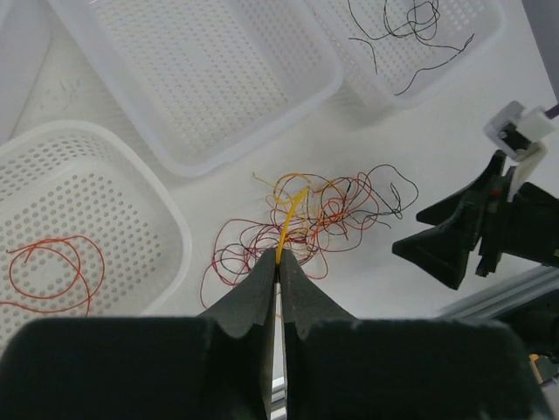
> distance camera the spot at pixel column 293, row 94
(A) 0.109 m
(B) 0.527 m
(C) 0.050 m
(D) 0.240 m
B
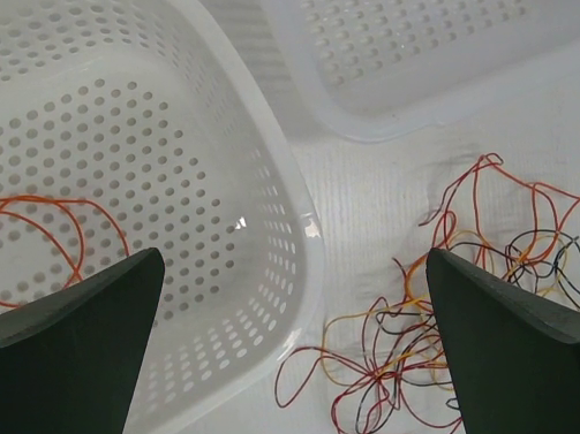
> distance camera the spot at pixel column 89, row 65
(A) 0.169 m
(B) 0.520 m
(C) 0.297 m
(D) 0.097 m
C
